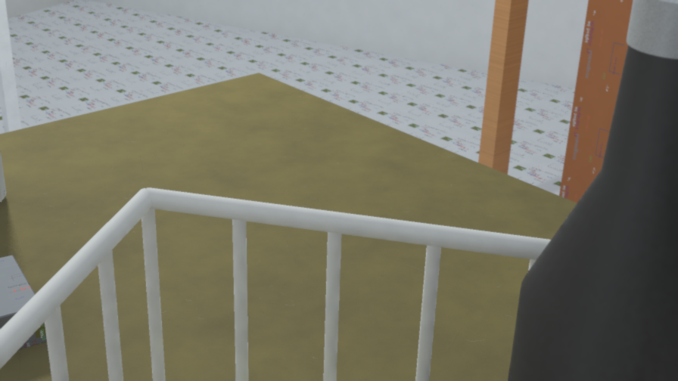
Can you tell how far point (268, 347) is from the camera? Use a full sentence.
From the viewpoint of this photo, point (268, 347) is 622mm away.
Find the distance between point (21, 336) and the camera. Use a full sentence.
Point (21, 336) lies at roughly 324mm from the camera.
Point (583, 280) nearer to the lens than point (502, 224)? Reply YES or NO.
YES
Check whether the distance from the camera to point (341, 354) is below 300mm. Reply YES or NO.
NO
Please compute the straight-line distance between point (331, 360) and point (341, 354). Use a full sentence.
The 3D distance between point (331, 360) and point (341, 354) comes to 177mm.
